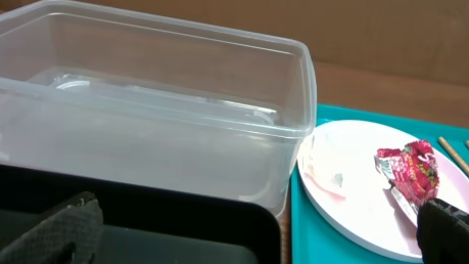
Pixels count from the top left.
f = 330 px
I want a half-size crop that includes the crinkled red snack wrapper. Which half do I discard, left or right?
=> left
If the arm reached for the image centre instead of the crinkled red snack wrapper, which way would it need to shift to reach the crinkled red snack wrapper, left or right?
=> right
